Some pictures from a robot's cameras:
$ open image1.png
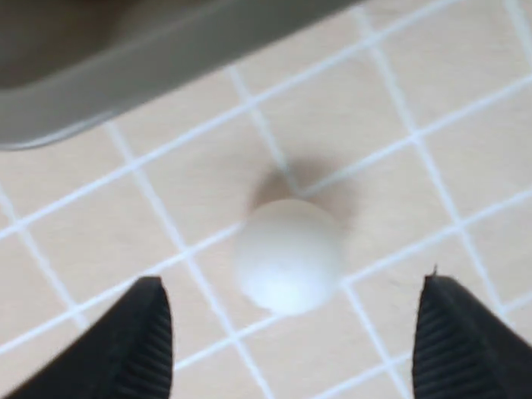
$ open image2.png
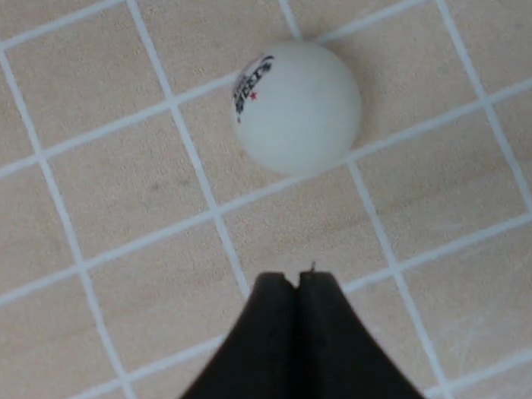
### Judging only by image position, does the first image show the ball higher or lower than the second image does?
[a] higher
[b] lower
b

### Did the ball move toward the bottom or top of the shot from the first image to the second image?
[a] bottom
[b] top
b

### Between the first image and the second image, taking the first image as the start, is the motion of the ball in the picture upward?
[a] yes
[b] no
a

